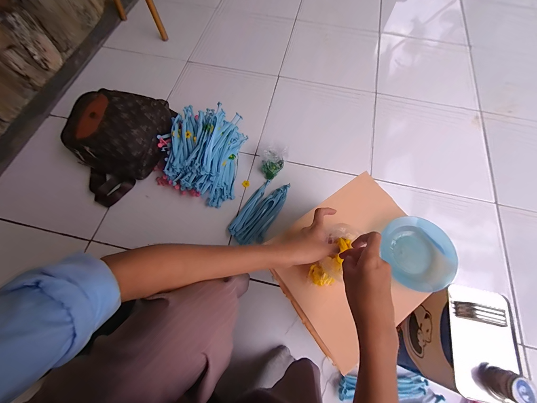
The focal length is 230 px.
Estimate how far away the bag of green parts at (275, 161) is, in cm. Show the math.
Edge pixels: (270, 146), (270, 180)
Real size ~ 10.9 cm
Size in pixels = 180 - 146 = 34 px
Distance from the camera = focal length * real size / size in pixels = 230 * 10.9 / 34 = 73.7 cm
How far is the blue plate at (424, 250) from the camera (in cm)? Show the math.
Edge pixels: (380, 254), (457, 254)
Real size ~ 14.0 cm
Size in pixels = 457 - 380 = 77 px
Distance from the camera = focal length * real size / size in pixels = 230 * 14.0 / 77 = 41.8 cm
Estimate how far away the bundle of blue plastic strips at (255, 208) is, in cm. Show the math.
Edge pixels: (283, 185), (248, 244)
Real size ~ 21.2 cm
Size in pixels = sqrt((283 - 248)**2 + (244 - 185)**2) = 69 px
Distance from the camera = focal length * real size / size in pixels = 230 * 21.2 / 69 = 70.7 cm
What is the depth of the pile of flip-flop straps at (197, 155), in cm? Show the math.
Edge pixels: (218, 102), (197, 196)
Real size ~ 29.6 cm
Size in pixels = sqrt((218 - 197)**2 + (196 - 102)**2) = 96 px
Distance from the camera = focal length * real size / size in pixels = 230 * 29.6 / 96 = 70.9 cm
